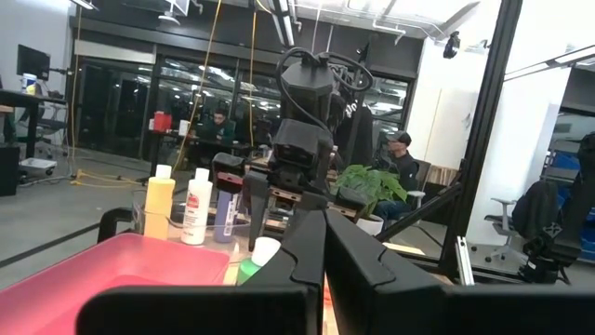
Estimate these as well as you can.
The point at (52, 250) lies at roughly 7 feet from the camera.
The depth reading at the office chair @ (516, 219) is 10 feet.
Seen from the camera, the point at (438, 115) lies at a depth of 13 feet.
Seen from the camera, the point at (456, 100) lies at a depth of 13 feet.
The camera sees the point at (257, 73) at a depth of 14 feet.
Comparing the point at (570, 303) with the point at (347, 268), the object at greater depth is the point at (347, 268).
